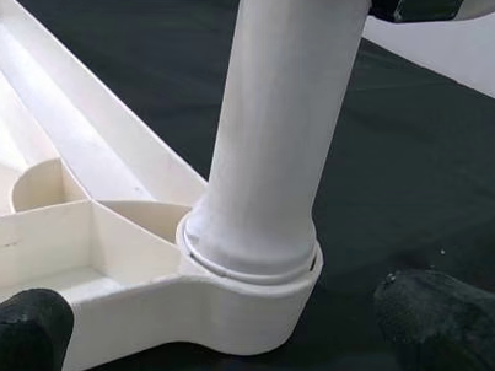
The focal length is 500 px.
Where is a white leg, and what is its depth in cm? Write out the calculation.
Location: (251, 230)
Edges: (223, 108), (333, 132)
Apparent span = √((333 − 223)² + (132 − 108)²) = 113 px
Actual span ≈ 3.6 cm
Distance from the camera = focal length × actual span ÷ apparent span = 500 × 3.6 ÷ 113 = 15.9 cm
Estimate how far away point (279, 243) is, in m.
0.173
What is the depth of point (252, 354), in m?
0.200
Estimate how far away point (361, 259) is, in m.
0.272
